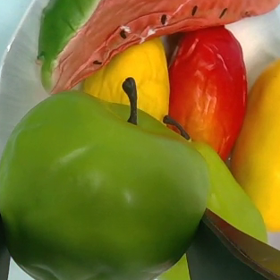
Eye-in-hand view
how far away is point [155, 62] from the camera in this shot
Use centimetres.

19.1 centimetres.

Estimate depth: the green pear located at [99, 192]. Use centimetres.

10.0 centimetres.

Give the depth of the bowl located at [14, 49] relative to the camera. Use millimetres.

165 millimetres.

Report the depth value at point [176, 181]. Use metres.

0.111 metres.

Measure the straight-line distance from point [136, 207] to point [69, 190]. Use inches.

0.8 inches.

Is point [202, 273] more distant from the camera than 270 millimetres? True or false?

False.

